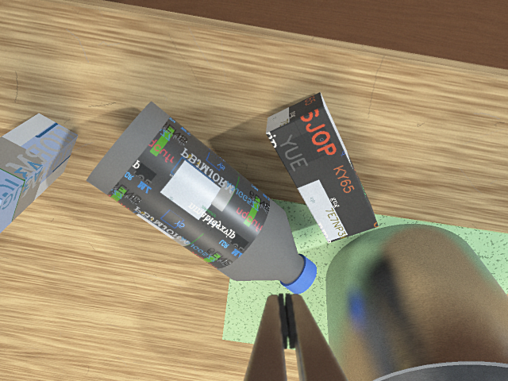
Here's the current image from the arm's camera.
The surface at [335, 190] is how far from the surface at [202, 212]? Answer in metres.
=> 0.095
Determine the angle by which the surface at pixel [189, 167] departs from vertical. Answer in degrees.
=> 32
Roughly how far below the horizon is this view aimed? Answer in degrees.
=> 56
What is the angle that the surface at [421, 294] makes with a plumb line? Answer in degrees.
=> 1
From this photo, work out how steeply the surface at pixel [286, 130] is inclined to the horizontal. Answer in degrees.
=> 1
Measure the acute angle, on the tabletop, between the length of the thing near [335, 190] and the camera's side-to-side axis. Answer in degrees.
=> 61
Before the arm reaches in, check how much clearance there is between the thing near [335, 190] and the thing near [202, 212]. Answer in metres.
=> 0.017
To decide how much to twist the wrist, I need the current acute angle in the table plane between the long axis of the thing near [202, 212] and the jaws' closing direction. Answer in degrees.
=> 44
